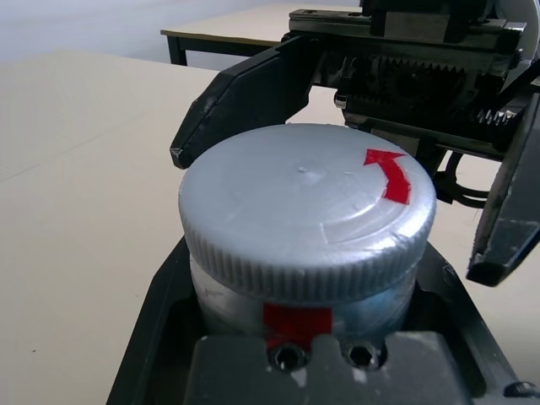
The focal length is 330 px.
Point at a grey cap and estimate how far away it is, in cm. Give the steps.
Pixel: (302, 214)
Endpoints: (180, 214), (434, 214)
Size in pixels = 434 - 180 = 254 px
True size ≈ 5.3 cm
Depth = focal length × true size / size in pixels = 330 × 5.3 / 254 = 6.9 cm
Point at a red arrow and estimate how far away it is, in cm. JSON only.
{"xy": [398, 187], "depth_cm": 7.3}
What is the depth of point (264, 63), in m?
0.13
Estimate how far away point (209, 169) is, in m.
0.08
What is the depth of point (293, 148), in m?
0.09
